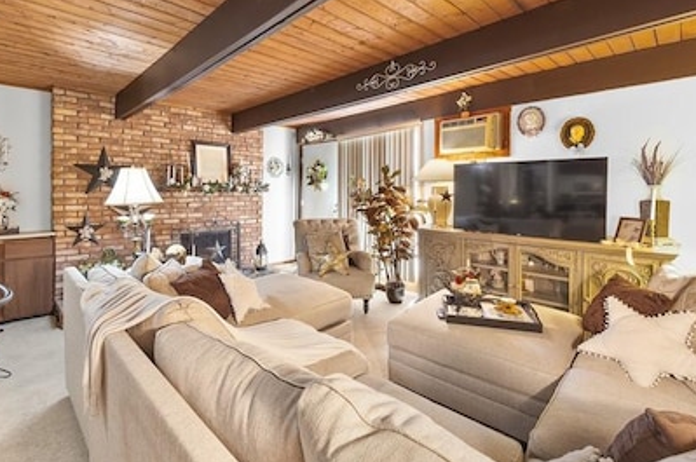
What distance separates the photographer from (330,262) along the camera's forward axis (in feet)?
13.0

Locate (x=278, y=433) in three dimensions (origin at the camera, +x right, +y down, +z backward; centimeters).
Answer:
(-15, 39, -76)

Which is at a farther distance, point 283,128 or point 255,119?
point 283,128

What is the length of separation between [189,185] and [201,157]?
463mm

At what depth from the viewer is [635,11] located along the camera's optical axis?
1.93 m

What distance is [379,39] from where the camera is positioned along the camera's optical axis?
2665mm

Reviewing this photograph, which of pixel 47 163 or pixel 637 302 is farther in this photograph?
pixel 47 163

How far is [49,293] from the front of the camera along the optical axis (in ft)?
11.9

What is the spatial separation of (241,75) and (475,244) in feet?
9.53

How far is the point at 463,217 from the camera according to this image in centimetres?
419

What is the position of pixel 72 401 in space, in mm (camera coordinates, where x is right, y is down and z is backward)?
(-1635, 989, -2119)

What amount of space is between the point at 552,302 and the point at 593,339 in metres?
1.81

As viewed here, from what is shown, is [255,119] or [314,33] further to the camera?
[255,119]

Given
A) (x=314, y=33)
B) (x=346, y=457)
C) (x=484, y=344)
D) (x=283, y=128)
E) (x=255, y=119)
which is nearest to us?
(x=346, y=457)

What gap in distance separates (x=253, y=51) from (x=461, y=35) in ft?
5.20

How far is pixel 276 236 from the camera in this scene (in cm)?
613

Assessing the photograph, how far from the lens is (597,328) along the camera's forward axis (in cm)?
221

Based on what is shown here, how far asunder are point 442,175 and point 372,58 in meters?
1.65

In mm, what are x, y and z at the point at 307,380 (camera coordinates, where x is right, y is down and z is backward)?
(-99, 323, -848)

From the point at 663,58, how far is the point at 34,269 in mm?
5840

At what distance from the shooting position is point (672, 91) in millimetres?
3256

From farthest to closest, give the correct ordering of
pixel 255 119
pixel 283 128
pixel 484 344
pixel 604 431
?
pixel 283 128 > pixel 255 119 > pixel 484 344 > pixel 604 431

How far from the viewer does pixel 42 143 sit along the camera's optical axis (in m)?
3.69
